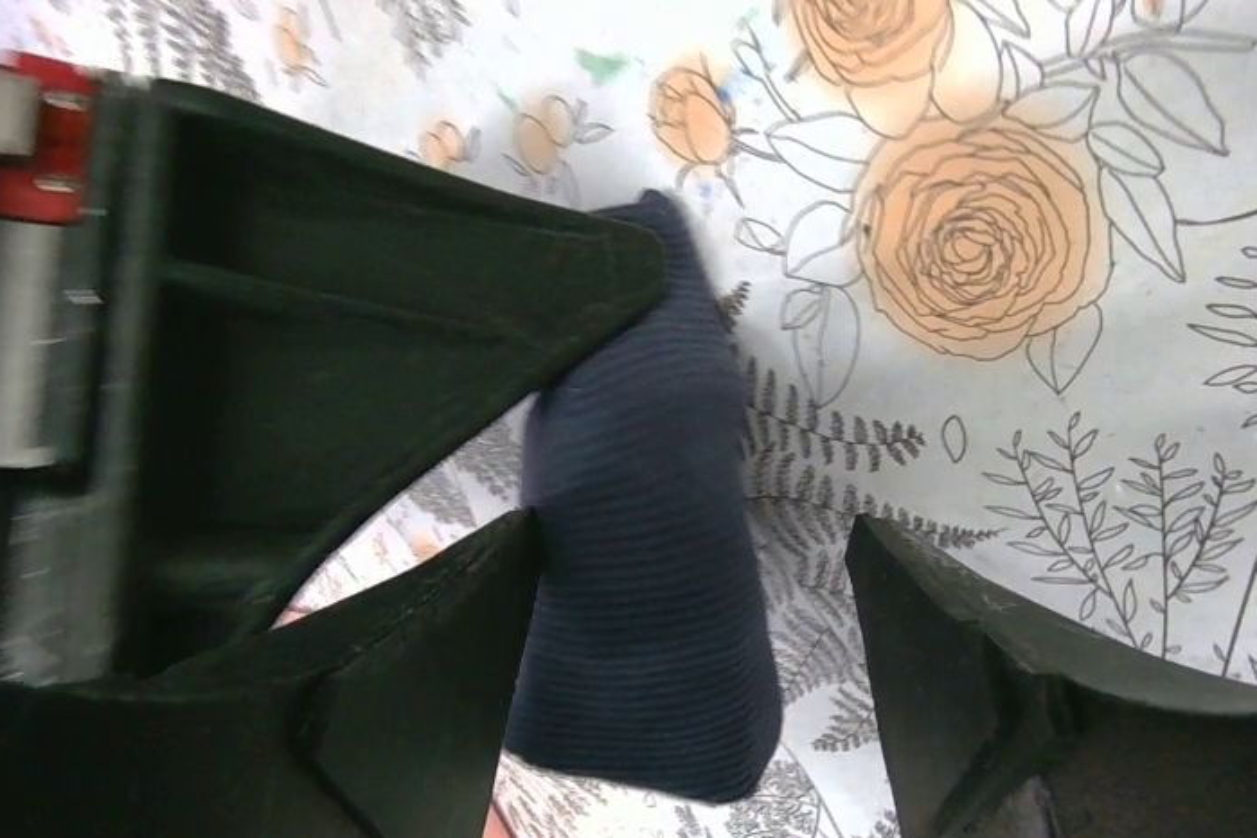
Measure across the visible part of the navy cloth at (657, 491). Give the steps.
Real size ~ 11.2 cm
Endpoints: (640, 786), (674, 206)
Size in the image = sqrt((674 - 640)**2 + (786 - 206)**2) = 581 px
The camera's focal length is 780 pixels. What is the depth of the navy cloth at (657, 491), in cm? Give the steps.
Distance = focal length * real size / size in the image = 780 * 11.2 / 581 = 15.0 cm
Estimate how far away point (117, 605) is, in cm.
9.3
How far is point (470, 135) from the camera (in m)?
0.182
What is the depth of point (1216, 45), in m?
0.096
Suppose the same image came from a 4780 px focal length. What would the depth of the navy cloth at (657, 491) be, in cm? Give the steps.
Distance = focal length * real size / size in the image = 4780 * 11.2 / 581 = 92.1 cm
